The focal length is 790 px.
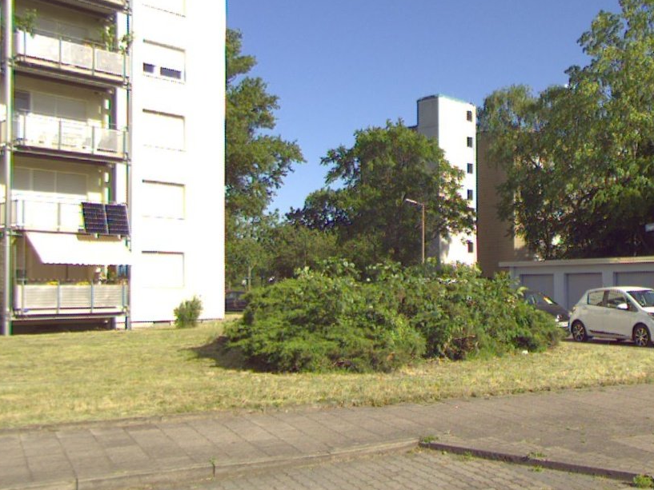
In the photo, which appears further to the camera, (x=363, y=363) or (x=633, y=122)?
(x=633, y=122)

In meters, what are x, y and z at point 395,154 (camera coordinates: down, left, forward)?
(-7.62, -6.06, 69.12)

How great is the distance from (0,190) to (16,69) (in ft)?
13.6

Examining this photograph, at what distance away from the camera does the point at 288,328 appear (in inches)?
490

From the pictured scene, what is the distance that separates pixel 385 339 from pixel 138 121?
23.6 meters

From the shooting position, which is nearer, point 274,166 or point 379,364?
point 379,364

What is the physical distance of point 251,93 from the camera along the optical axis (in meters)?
73.4

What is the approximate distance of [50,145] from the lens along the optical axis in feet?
95.6

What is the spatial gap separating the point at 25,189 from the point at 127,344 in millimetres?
16273

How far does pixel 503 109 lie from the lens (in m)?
54.2

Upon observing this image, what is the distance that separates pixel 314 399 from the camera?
8855 mm

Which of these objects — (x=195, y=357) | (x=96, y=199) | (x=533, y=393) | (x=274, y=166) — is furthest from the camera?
(x=274, y=166)

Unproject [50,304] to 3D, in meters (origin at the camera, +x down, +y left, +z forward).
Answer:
(2.02, 9.40, 28.71)

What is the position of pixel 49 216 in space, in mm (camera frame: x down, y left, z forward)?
(-1012, 10152, 30872)

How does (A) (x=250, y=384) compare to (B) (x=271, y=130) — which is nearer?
(A) (x=250, y=384)

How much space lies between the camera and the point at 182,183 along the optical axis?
34308mm

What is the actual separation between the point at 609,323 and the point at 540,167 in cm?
3572

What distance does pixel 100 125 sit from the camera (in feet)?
105

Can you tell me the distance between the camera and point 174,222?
3399cm

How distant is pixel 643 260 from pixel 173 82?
22648 millimetres

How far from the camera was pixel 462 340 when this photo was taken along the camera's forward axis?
13083 mm

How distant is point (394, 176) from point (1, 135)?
37.2 meters

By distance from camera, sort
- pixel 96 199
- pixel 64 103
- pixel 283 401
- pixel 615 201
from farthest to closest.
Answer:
pixel 615 201 > pixel 64 103 > pixel 96 199 > pixel 283 401
